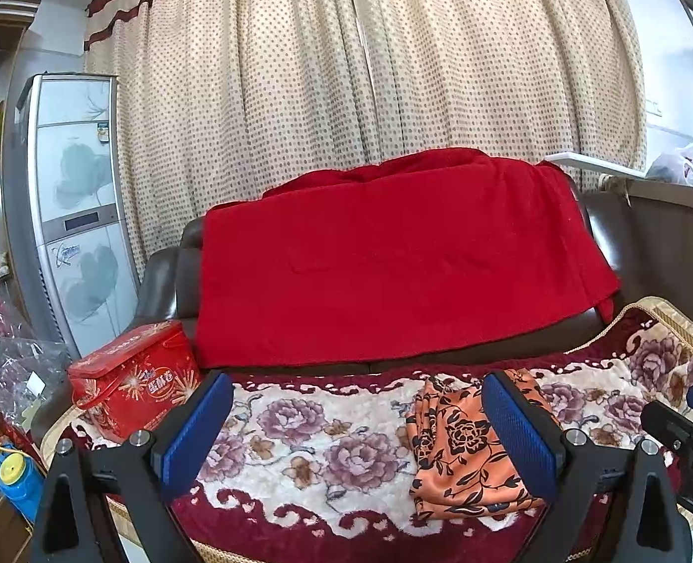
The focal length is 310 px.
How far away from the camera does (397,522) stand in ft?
0.97

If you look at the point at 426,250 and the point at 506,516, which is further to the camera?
the point at 426,250

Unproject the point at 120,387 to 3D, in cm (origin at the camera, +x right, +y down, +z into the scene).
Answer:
(-47.9, 21.9, 48.2)

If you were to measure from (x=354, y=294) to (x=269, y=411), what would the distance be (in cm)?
35.4

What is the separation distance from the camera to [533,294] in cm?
63.7

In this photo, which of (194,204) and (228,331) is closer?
(228,331)

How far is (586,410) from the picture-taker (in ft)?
1.21

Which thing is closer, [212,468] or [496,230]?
[212,468]

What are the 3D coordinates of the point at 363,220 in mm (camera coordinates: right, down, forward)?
(46, -169, 832)

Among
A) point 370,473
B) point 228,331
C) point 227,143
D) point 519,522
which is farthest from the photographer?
point 227,143

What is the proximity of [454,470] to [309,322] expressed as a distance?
540 mm

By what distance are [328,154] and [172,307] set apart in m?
0.80

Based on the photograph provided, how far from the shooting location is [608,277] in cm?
57.8

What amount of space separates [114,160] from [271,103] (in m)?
0.82

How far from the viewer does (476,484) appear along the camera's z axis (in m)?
0.27

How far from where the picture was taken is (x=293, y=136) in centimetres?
101.1

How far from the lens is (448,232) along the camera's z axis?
0.74m

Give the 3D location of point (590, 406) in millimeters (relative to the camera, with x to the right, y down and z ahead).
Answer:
(427, 220, 372)

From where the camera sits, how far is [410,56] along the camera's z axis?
82.2cm

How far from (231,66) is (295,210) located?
725 millimetres

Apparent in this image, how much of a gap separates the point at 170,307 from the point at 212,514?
86.2 centimetres

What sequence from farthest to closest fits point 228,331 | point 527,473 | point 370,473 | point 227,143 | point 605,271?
point 227,143 → point 228,331 → point 605,271 → point 370,473 → point 527,473

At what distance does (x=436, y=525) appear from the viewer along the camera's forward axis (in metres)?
0.28
